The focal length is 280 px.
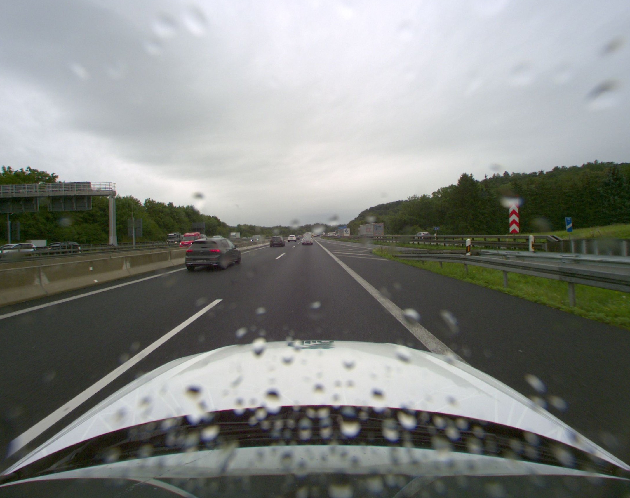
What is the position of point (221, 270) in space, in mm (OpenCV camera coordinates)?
(-4128, 913, 12376)

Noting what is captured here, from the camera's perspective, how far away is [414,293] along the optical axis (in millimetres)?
7289

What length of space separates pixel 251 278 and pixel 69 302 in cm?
500

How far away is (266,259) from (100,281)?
31.3 feet

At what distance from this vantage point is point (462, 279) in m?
9.71

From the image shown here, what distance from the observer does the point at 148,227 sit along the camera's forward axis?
76084mm

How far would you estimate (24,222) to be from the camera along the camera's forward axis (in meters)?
43.0

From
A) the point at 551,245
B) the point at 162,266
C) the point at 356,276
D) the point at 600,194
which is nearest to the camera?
the point at 356,276

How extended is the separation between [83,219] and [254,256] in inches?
2205

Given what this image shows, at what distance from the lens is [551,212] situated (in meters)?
72.4

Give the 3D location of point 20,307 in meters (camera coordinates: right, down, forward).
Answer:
(-6.63, 1.29, 6.24)

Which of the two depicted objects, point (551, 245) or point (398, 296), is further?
point (551, 245)

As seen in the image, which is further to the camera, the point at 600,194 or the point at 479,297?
the point at 600,194

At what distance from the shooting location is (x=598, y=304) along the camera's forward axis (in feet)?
19.4

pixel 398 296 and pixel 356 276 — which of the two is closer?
pixel 398 296

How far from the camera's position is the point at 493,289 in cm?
780

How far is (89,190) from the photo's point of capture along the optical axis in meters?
34.6

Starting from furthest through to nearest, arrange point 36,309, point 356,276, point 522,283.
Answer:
point 356,276 → point 522,283 → point 36,309

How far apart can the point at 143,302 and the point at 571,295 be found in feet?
30.9

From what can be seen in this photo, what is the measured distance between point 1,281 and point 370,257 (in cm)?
1640

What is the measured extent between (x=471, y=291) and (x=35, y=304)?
10577 millimetres

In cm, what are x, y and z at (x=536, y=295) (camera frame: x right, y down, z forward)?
(531, 109, 704)

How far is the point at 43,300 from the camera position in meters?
6.93
